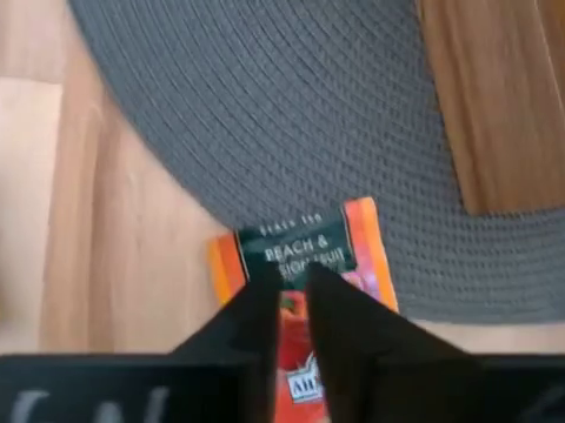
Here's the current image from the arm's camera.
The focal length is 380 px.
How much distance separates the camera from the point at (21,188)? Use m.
0.12 metres.
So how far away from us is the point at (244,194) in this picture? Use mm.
140 millimetres.
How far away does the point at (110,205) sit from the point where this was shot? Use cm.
13 centimetres.
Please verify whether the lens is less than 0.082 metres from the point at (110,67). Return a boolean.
False
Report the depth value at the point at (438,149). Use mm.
164 millimetres.
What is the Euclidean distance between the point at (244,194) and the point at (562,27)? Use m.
0.11 metres.
